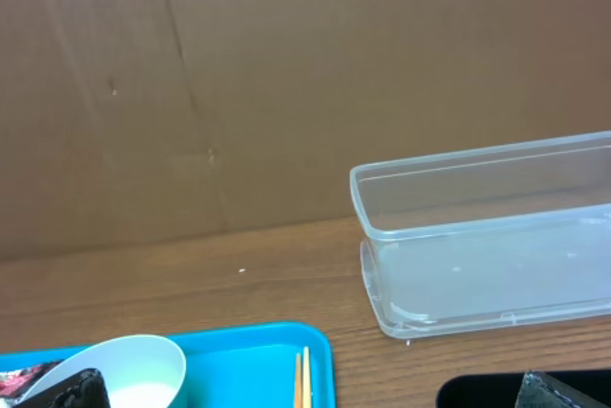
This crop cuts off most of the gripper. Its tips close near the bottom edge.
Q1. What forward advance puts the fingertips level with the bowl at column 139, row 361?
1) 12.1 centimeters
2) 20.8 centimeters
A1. 2

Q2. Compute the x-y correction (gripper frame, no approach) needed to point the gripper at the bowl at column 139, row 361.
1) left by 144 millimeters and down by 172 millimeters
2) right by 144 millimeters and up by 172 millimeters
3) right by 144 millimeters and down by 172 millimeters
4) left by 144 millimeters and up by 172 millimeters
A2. 1

